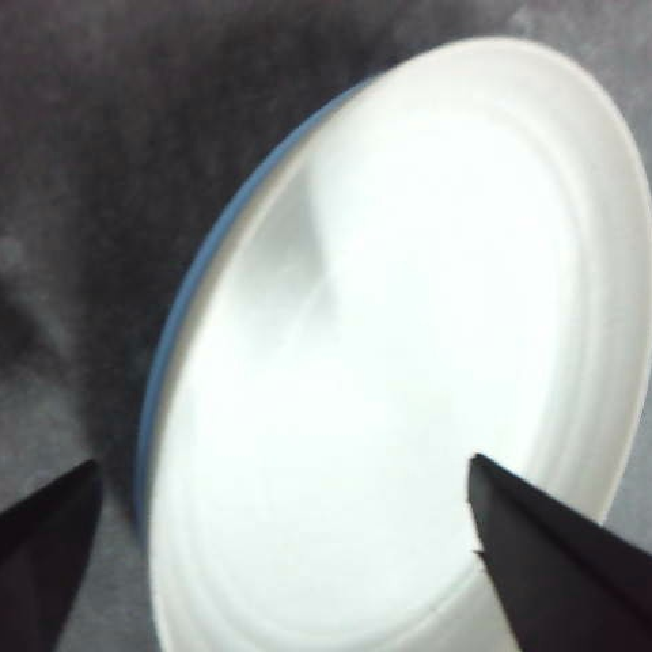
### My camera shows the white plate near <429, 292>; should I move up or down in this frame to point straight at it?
up

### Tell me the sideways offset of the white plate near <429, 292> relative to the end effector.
right 44 millimeters

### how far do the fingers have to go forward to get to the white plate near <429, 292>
approx. 79 millimeters

